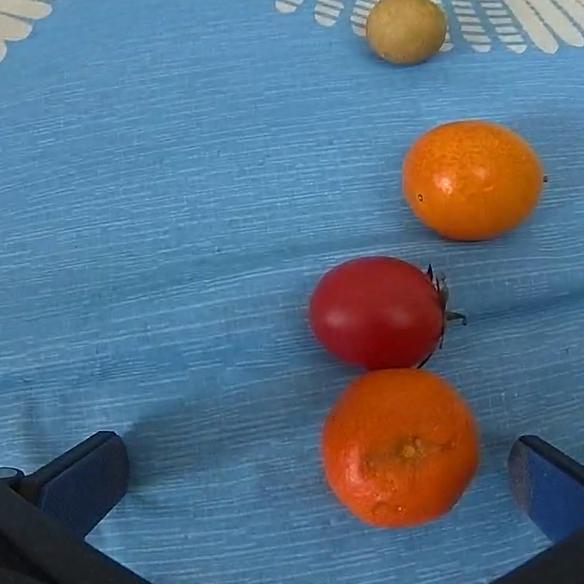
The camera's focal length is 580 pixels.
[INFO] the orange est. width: 3.5 cm
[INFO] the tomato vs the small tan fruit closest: The tomato
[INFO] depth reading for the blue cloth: 16.2 cm
